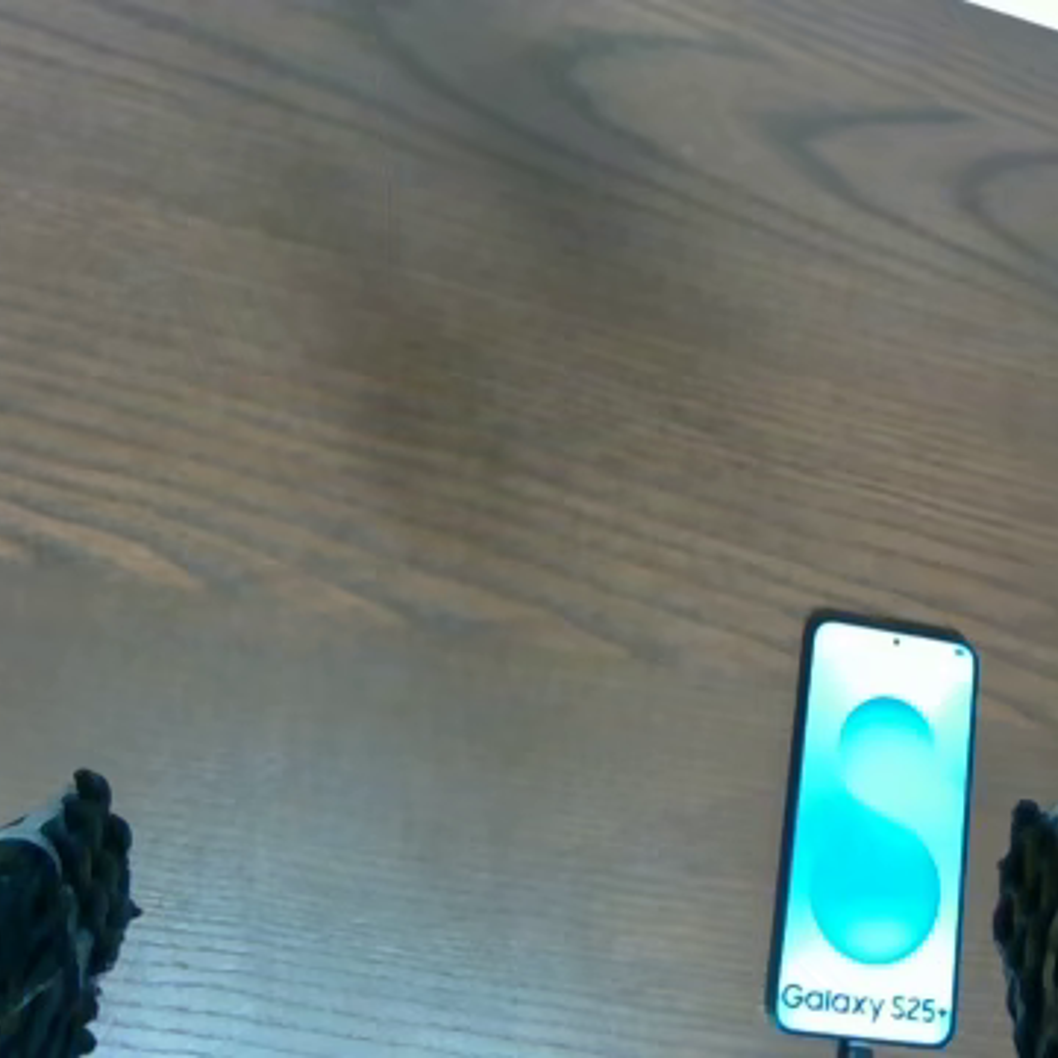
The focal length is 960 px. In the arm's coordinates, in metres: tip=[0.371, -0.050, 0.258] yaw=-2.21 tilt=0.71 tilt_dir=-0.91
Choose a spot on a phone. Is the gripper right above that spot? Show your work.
Phone: at (868, 912)
Going straight down, the gripper lands at: (402, 780)
Gap right in the image ≈ 0.182 m
Gap up in the image ≈ -0.050 m
Image right, in the arm's axes = (cos(yaw), sin(yaw)) = (cos(-2.21), sin(-2.21)) = (-0.597, -0.803)
Image up, in the arm's axes = (-sin(yaw), cos(yaw)) = (0.803, -0.597)
Move = gap right × image right + gap up × image up = 0.182 × (-0.597, -0.803) + (-0.050) × (0.803, -0.597) = (-0.149, -0.116) m
Target = tip + move = (0.371, -0.050) + (-0.149, -0.116) = (0.222, -0.166) m
Distance to move = √((-0.149)² + (-0.116)²) = 0.189 m
Lined up (within 0.02 m)? 0.189 ≥ 0.02, so no
